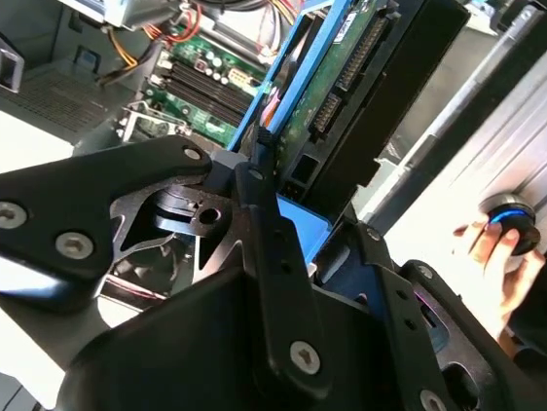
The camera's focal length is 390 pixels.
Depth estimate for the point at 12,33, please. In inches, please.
12.6
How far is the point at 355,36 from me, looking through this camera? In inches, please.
4.8
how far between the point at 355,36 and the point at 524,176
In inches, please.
18.0
